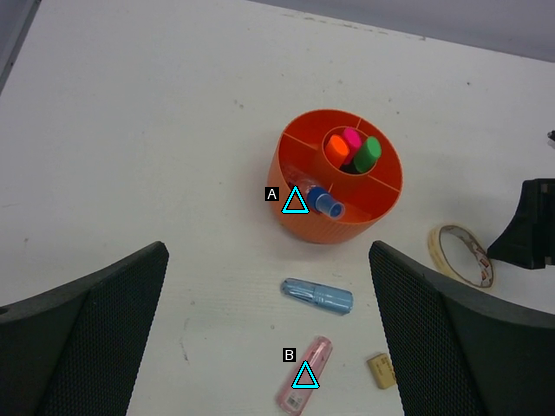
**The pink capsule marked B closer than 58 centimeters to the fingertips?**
yes

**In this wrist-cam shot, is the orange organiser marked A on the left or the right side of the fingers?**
right

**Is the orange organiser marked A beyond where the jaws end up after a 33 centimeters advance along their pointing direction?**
no

